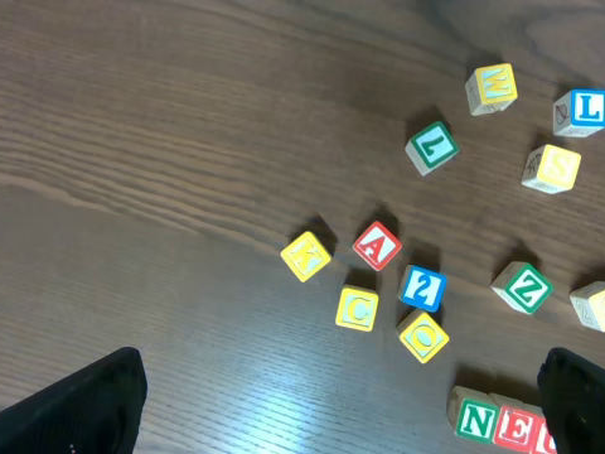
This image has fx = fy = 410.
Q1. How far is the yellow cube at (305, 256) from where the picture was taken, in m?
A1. 0.327

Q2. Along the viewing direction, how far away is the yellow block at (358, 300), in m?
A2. 0.324

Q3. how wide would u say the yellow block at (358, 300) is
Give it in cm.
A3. 2.9

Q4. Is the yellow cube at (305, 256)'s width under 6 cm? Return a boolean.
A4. true

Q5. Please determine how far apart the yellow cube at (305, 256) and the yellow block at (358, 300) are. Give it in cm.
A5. 5.4

